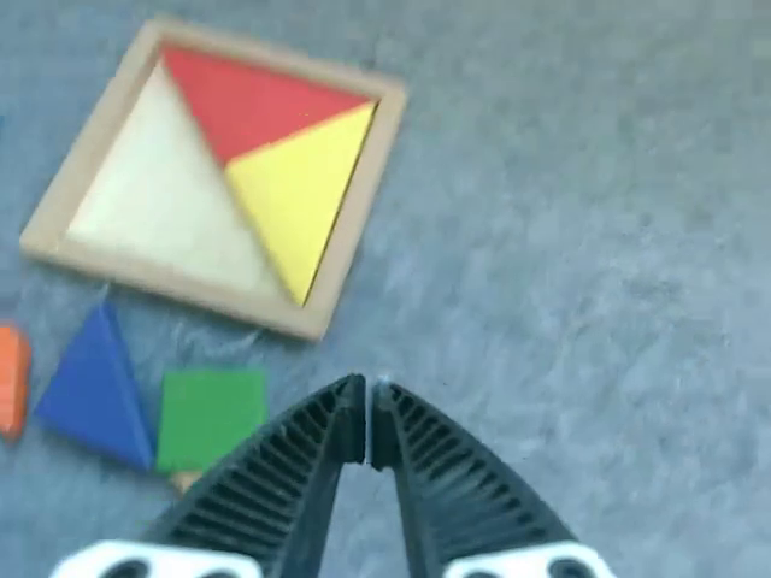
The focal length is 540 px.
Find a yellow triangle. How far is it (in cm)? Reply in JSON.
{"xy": [290, 183], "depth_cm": 21.6}
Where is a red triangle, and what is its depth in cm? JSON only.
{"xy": [247, 107], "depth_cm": 22.8}
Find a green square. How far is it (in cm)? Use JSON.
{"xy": [212, 410], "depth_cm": 18.8}
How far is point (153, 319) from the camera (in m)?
0.21
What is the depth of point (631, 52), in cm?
25.8
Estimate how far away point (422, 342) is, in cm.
20.8
